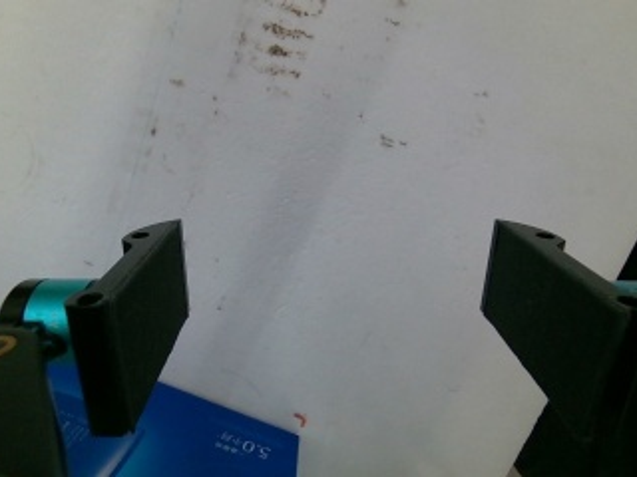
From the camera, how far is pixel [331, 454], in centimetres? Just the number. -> 29.6
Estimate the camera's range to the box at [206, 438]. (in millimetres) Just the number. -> 252
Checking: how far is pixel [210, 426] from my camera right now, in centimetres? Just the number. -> 26.3
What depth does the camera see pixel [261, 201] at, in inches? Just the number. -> 10.3
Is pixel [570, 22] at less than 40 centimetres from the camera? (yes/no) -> Yes.
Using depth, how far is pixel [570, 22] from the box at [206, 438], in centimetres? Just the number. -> 31.5
